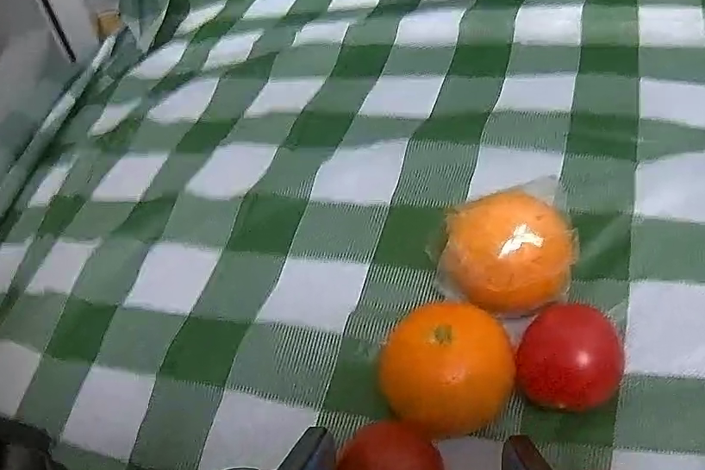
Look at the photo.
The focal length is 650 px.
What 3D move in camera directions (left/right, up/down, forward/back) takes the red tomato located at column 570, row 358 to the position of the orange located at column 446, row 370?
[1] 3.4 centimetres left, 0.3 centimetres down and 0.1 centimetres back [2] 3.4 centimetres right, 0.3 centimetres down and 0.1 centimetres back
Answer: [1] 3.4 centimetres left, 0.3 centimetres down and 0.1 centimetres back
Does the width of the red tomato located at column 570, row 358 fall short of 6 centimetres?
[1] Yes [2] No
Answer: [1] Yes
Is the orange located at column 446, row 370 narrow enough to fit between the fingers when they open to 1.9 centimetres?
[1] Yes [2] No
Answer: [2] No
